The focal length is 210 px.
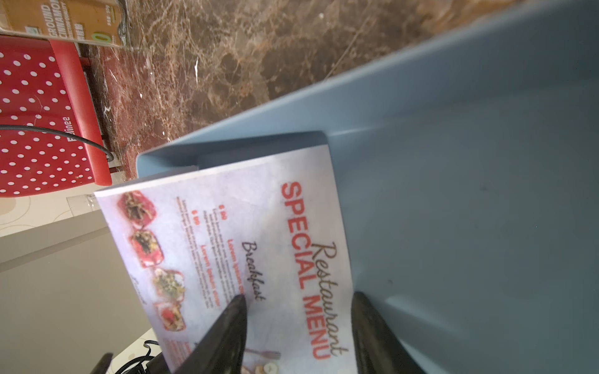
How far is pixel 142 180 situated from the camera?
0.311 ft

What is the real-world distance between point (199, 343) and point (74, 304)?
0.283 m

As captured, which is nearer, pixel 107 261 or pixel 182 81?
pixel 182 81

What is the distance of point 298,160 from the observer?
3.27 inches

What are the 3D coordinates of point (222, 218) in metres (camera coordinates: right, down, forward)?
(-0.032, 0.013, 0.090)

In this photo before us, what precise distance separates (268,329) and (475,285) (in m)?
0.084

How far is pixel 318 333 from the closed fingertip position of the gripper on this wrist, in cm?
1.6

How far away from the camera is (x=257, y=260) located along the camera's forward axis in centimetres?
9.2

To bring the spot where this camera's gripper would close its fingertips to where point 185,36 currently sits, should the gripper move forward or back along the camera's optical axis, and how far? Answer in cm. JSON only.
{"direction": "forward", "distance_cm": 4.7}

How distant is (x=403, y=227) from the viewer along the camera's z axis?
7.5 cm

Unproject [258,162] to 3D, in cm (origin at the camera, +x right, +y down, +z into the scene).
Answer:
(-1.6, -0.9, 8.4)

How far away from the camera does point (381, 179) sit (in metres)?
0.076

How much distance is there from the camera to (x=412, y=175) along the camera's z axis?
6.9 cm

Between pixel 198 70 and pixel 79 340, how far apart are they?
0.304 meters

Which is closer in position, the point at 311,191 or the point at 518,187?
the point at 518,187

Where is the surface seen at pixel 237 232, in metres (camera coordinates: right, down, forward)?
(-0.026, 0.019, 0.090)

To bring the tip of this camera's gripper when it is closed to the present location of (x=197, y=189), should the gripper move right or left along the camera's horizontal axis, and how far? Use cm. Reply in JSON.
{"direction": "left", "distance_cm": 4.4}

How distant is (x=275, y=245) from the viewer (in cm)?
9.0

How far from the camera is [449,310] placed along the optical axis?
7.2cm

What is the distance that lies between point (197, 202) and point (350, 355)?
0.315ft

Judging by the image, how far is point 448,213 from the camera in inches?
2.54

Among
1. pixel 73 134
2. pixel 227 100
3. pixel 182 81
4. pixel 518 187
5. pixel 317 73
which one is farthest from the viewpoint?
pixel 73 134

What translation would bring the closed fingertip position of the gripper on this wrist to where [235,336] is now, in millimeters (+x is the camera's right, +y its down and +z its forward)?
(-25, 3, -15)

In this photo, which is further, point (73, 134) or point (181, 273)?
point (73, 134)

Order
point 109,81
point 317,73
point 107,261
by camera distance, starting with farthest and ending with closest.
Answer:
1. point 109,81
2. point 107,261
3. point 317,73

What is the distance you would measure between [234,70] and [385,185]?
100mm
